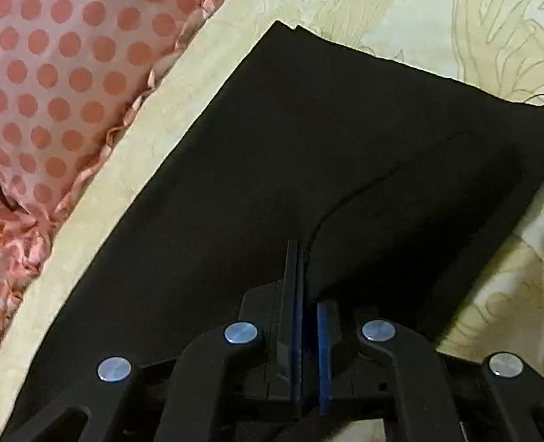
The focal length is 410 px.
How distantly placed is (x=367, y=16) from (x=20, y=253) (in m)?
0.528

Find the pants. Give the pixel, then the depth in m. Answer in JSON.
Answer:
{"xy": [376, 142], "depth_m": 0.143}

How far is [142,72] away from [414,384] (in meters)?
0.449

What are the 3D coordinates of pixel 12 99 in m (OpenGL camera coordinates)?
(-0.313, 0.128, -0.400)

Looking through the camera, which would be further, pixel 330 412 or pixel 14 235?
pixel 14 235

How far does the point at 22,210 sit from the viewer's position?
1.825 feet

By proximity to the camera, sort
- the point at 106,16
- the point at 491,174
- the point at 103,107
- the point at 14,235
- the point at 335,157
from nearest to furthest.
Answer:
the point at 491,174 < the point at 335,157 < the point at 106,16 < the point at 103,107 < the point at 14,235

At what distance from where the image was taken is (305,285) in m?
0.105

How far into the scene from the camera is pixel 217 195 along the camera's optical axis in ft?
0.667

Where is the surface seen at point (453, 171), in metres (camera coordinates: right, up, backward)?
(0.054, 0.014, -0.113)

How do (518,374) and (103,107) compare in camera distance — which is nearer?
(518,374)

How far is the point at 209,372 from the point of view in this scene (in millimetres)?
73

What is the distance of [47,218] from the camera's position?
485 millimetres

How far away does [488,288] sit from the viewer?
9.8 centimetres

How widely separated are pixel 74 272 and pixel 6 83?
242mm

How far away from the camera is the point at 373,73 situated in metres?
0.162

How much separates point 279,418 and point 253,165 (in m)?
0.135

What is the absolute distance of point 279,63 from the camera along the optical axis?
218 mm
